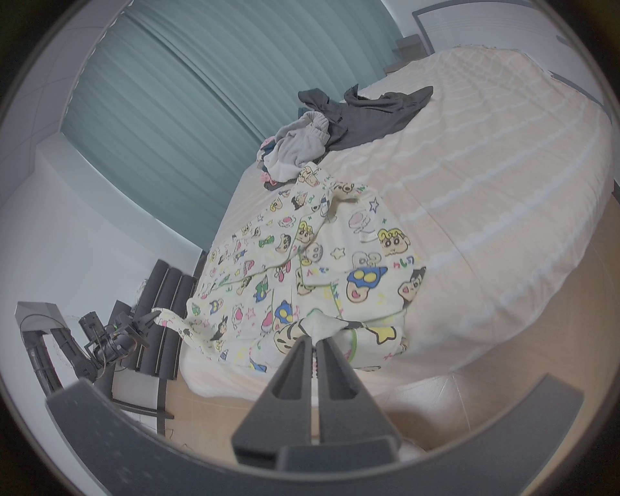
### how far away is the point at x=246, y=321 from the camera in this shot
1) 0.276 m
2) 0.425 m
1

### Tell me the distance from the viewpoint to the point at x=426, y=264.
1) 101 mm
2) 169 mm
2

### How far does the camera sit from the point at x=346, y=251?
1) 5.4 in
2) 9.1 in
2

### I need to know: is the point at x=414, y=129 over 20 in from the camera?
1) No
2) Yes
1

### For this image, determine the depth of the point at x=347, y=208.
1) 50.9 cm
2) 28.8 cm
2

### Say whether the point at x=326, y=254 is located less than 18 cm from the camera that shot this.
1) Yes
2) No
2

